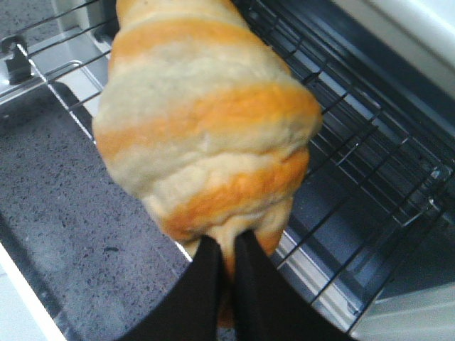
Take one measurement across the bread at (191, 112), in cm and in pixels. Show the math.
Actual size ≈ 9.1 cm
Edges: (119, 31), (286, 219)
Apparent size = sqrt((286 - 119)^2 + (219 - 31)^2) = 251 px
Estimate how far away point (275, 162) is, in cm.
11.7
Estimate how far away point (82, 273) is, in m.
0.226
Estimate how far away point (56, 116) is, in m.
0.276
